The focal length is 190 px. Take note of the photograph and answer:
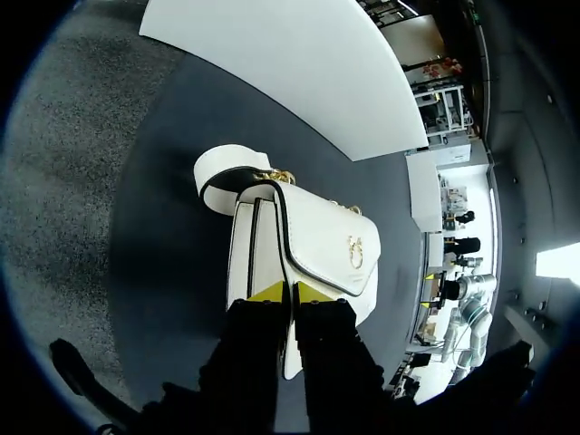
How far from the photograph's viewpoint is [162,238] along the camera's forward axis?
12.2cm

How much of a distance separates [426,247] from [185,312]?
1.617 meters

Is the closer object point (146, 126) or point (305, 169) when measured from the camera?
point (146, 126)

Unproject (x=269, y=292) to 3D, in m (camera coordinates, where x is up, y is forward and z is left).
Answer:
(-0.041, 0.098, 0.011)

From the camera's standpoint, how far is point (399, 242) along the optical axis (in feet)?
1.791

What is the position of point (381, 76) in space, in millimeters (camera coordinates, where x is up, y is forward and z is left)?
(141, 139, -93)

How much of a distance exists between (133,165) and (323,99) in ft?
0.668

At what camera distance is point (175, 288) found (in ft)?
0.407

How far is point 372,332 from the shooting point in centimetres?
38.2

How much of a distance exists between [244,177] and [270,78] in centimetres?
12.4

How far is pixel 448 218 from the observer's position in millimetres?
3862

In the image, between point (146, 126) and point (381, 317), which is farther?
point (381, 317)

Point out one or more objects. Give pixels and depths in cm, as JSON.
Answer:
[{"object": "white strap", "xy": [222, 167], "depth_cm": 11.3}, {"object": "bag", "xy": [317, 246], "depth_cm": 12.6}]

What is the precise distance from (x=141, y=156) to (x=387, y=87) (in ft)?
0.787

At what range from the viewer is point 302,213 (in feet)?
0.407

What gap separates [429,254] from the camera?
142.3cm

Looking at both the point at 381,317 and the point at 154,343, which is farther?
the point at 381,317

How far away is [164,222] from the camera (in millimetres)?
124
